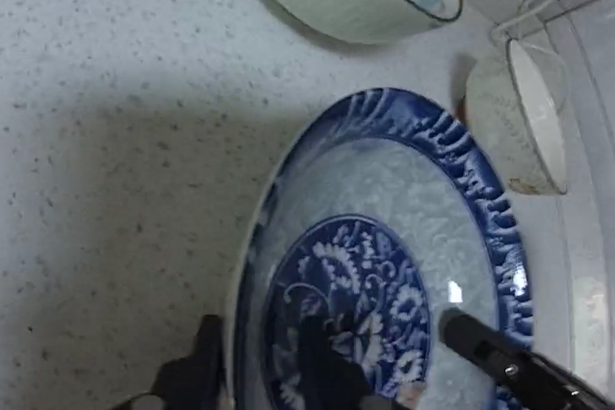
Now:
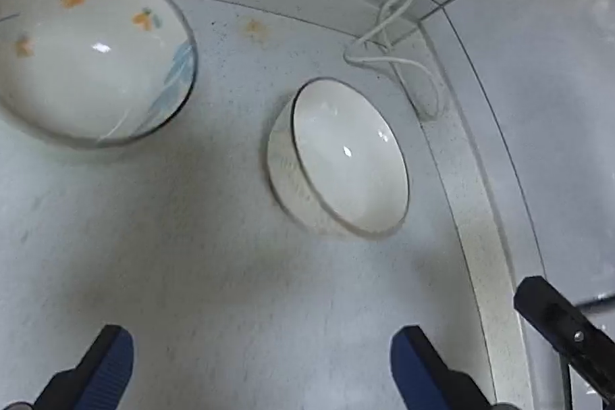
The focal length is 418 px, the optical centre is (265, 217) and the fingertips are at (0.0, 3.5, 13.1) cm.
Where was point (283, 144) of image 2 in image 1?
[498, 87]
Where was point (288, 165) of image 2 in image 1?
[503, 106]
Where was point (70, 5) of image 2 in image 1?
out of view
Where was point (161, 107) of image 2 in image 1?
[428, 7]
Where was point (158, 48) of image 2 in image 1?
out of view
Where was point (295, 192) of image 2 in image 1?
[503, 131]
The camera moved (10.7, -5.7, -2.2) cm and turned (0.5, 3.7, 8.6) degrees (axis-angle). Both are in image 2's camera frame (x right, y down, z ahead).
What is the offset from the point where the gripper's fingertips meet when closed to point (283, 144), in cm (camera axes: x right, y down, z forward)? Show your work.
Same point in image 1: (498, 87)
Lens distortion: too large to triangulate
Depth ≈ 26.1 cm
Right of the camera = (x − centre x) × depth ÷ focal length = (283 − 265) × 26.1 ÷ 418 = 1.1 cm
Down from the camera = (y − centre y) × depth ÷ focal length = (144 − 217) × 26.1 ÷ 418 = -4.6 cm
Offset = (right, down, depth) − fingertips = (1.1, -4.6, 26.1) − (0.0, 3.5, 13.1) = (1.1, -8.1, 13.0) cm
Between the fingers? no
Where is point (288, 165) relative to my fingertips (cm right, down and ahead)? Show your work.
Same point in image 1: (503, 106)
Lens distortion: too large to triangulate
Depth ≈ 25.9 cm
Right of the camera = (x − centre x) × depth ÷ focal length = (288 − 265) × 25.9 ÷ 418 = 1.4 cm
Down from the camera = (y − centre y) × depth ÷ focal length = (165 − 217) × 25.9 ÷ 418 = -3.2 cm
Offset = (right, down, depth) − fingertips = (1.4, -3.2, 25.9) − (0.0, 3.5, 13.1) = (1.4, -6.7, 12.8) cm
Between the fingers? no
